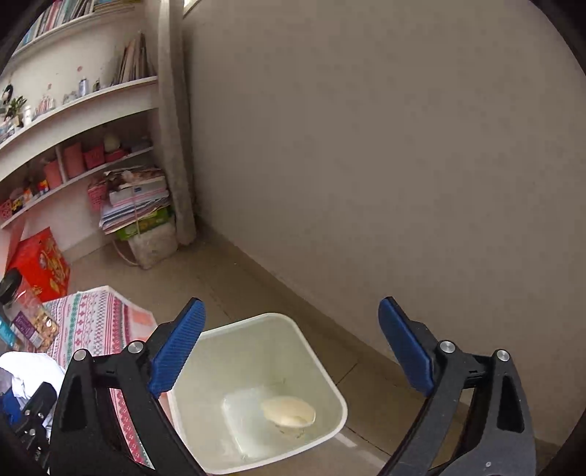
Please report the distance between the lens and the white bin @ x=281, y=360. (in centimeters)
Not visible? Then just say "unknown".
about 40.9cm
